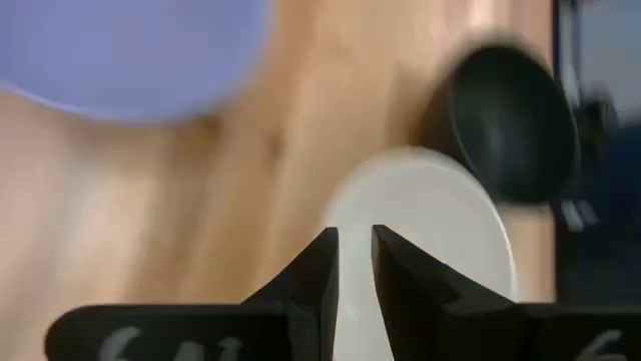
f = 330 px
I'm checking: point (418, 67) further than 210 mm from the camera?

yes

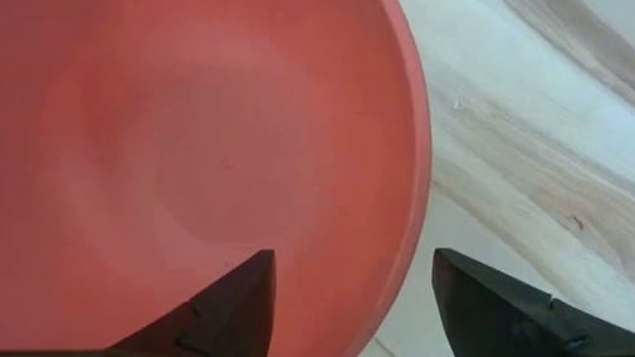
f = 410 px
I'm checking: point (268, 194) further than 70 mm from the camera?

yes

